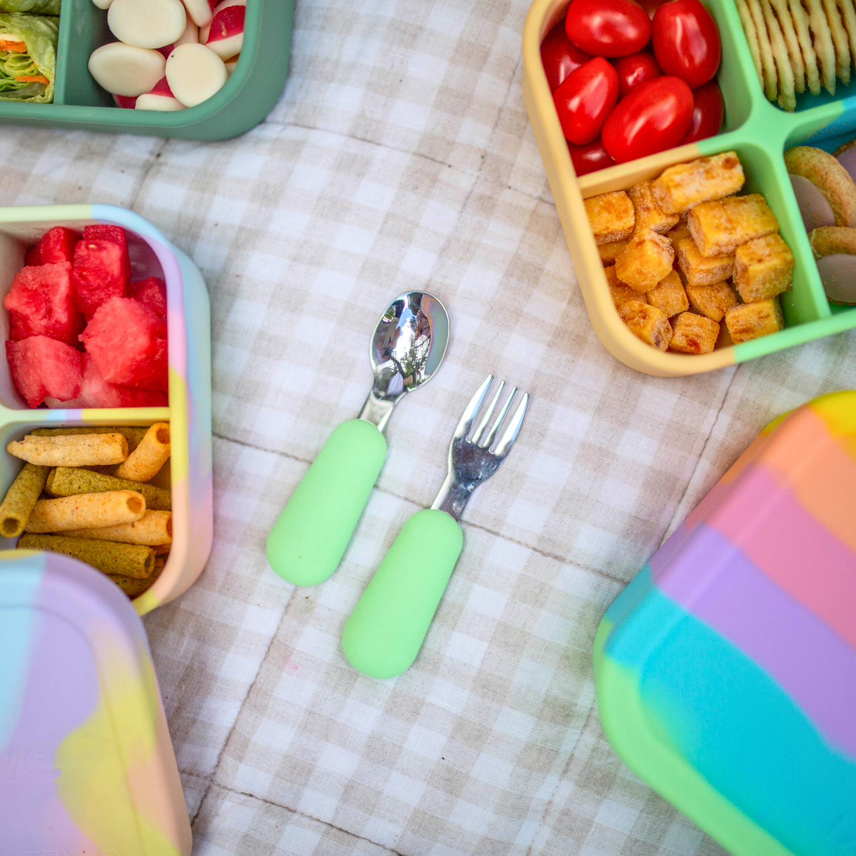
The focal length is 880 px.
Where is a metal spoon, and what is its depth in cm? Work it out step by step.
Location: (357, 445)
Opposite edges: (290, 581), (432, 296)
Size in pixels = √((432 − 290)² + (581 − 296)²) = 318 px
Physical size ≈ 10.2 cm
Depth = focal length × physical size / size in pixels = 880 × 10.2 / 318 = 28.2 cm
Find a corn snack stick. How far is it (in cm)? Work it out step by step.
Location: (97, 554)
Opposite edges: (21, 538), (153, 564)
Size in pixels = √((153 − 21)² + (564 − 538)²) = 135 px
Physical size ≈ 4.1 cm
Depth = focal length × physical size / size in pixels = 880 × 4.1 / 135 = 26.7 cm
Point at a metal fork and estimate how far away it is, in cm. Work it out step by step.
Location: (429, 547)
Opposite edges: (365, 673), (513, 388)
Size in pixels = √((513 − 365)² + (673 − 388)²) = 321 px
Physical size ≈ 10.1 cm
Depth = focal length × physical size / size in pixels = 880 × 10.1 / 321 = 27.7 cm
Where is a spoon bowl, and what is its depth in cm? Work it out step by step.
Location: (404, 351)
Opposite edges: (373, 423), (430, 294)
Size in pixels = √((430 − 373)² + (423 − 294)²) = 141 px
Physical size ≈ 4.7 cm
Depth = focal length × physical size / size in pixels = 880 × 4.7 / 141 = 29.3 cm
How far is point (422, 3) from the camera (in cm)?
31.6
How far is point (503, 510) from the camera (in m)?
0.296
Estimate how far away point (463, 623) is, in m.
0.293
